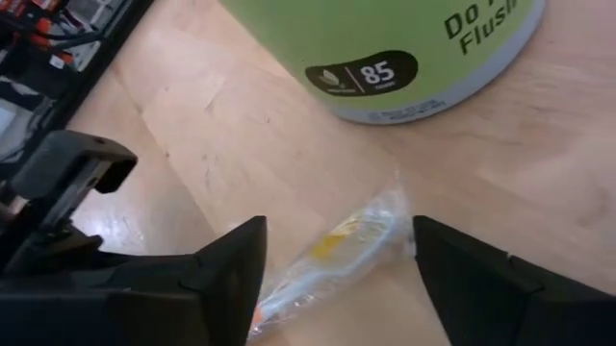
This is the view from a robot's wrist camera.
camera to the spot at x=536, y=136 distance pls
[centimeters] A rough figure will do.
I'd estimate 10 cm.

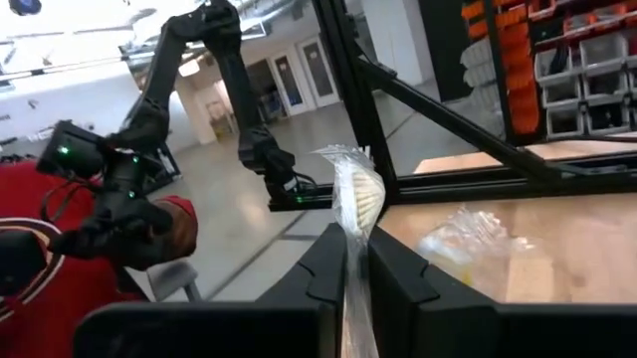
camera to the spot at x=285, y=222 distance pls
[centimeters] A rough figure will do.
I'd estimate 274 cm.

